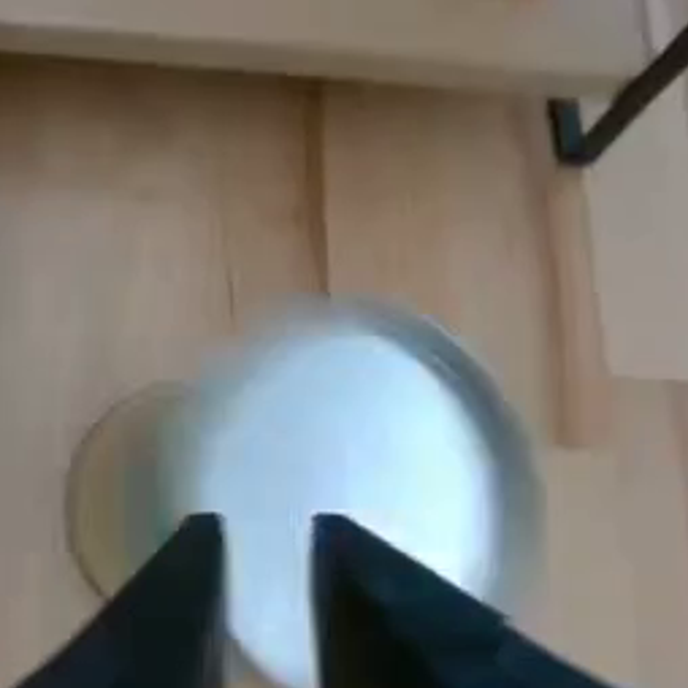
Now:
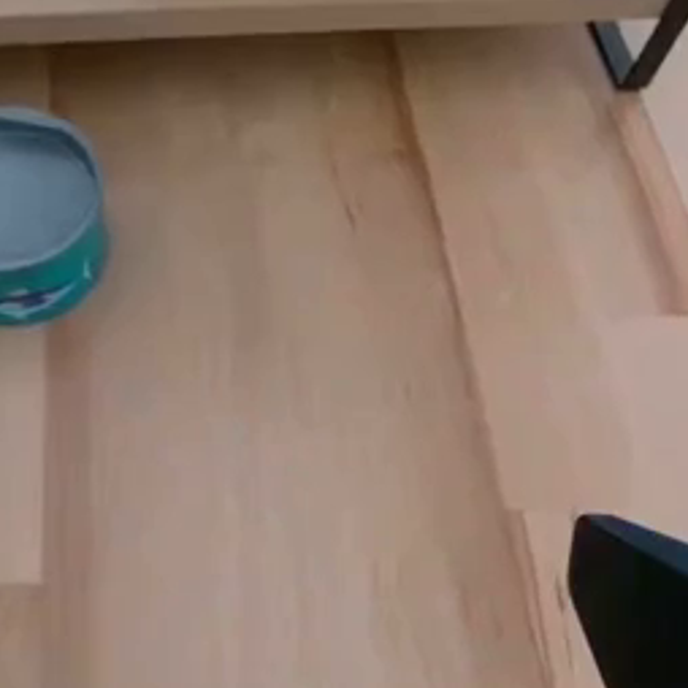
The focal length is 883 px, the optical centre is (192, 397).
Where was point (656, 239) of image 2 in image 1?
[560, 353]
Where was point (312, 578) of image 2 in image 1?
out of view
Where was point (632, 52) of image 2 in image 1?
[583, 123]
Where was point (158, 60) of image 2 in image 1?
[46, 58]
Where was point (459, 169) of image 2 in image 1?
[362, 241]
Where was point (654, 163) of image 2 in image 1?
[578, 260]
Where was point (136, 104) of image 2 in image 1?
[12, 112]
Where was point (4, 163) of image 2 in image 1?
out of view
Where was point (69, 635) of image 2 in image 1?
out of view
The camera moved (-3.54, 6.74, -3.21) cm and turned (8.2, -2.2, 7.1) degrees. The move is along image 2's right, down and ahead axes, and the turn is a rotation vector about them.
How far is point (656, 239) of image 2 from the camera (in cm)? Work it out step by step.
In image 1: (560, 353)
Lens distortion: small
With the camera's turn undone = (560, 353) rotated by (-8.2, 2.2, -7.1) degrees = (600, 432)
Shift in y = 432 - 239 = 193 px
Pixels from centre = 432 - 397 = 35 px
Depth = (focal length * move down - pixels from centre * move ahead) / shift = (883 * 6.74 - 35 * (-3.21)) / 193 = (5951.42 - (-112.35)) / 193 = 6063.77 / 193 = 31.4 cm
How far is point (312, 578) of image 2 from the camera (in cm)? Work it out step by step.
In image 1: out of view, so can't triangulate
Depth by eye: about 25.5 cm
